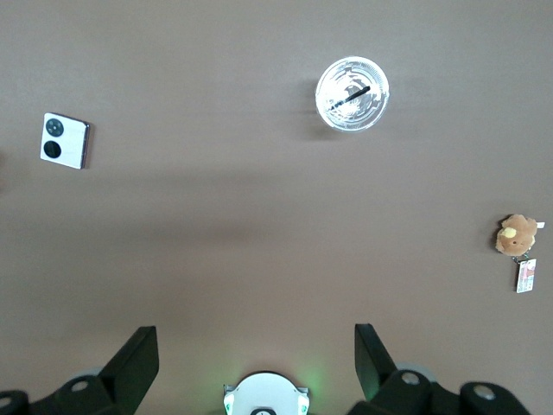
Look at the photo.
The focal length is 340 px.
**Question:** In terms of distance from the camera, does the surface at (60, 397) exceed the surface at (143, 248)? Reply YES or NO.
**Answer:** NO

**Question:** Need depth of the surface at (178, 160) from the camera. I need it in centimeters. Reply in plain English.
**Answer:** 61.3 centimetres or so.

**Question:** i need the depth for the surface at (95, 18)
I need it in centimeters. Reply in plain English.
**Answer:** Its depth is about 55.7 centimetres.

**Question:** please estimate depth for the surface at (80, 210)
I need it in centimeters. Reply in plain English.
**Answer:** Looks like 64.2 centimetres.

**Question:** Along the viewing direction, how far away is the surface at (230, 185)? I need it in centimeters. Reply in plain English.
**Answer:** Roughly 62.2 centimetres from the viewpoint.

**Question:** How far does the camera sit from the surface at (122, 358)? I need it in centimeters. Reply in plain English.
**Answer:** 12.0 centimetres or so.

